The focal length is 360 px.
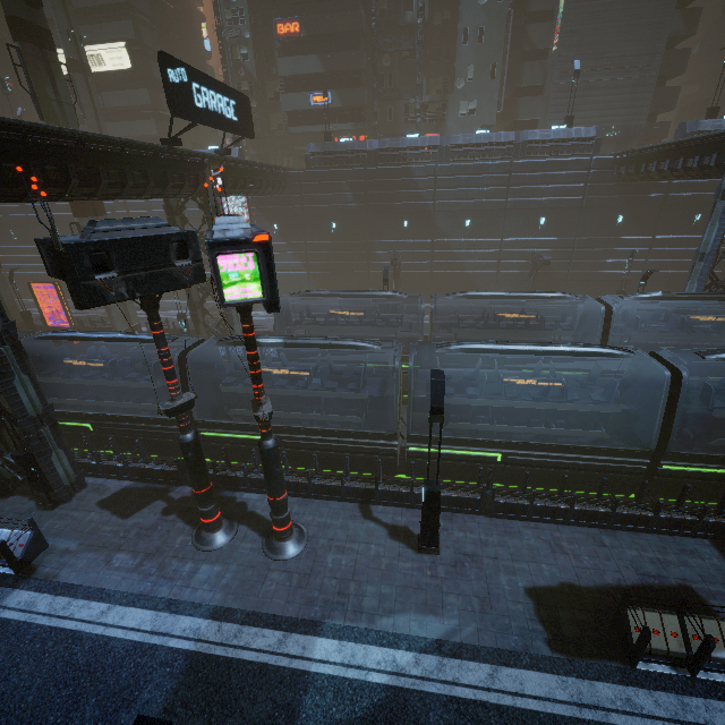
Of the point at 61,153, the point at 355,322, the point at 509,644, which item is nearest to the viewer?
the point at 509,644

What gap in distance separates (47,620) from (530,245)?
119 ft

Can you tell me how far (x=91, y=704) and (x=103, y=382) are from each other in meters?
10.4

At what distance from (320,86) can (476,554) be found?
44.2 meters

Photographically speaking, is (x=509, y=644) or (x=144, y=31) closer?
(x=509, y=644)

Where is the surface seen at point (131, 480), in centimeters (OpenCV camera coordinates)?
(-907, 466, 1427)

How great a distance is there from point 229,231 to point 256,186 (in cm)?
2246

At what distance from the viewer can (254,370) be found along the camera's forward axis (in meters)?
8.91

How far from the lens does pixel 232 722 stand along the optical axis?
25.0 feet

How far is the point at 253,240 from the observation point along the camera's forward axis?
6.69m

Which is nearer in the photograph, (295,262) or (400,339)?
(400,339)

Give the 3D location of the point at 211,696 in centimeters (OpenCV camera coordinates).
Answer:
(-335, 738, 802)

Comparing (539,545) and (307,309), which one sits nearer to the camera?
(539,545)

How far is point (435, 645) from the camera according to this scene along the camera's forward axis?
8.77 metres

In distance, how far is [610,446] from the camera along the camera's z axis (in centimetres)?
1198

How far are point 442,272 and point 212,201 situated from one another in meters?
20.4

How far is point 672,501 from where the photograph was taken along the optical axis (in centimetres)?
1360

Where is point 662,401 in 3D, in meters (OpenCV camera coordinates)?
(9.32, 1.22, 11.27)

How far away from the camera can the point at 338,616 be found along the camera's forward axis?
944 centimetres

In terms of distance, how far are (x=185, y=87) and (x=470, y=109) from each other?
34255 mm

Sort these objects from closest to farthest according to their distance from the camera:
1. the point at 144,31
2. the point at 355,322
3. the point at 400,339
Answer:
1. the point at 355,322
2. the point at 400,339
3. the point at 144,31

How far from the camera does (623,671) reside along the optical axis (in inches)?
322

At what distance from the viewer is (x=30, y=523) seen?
11086mm
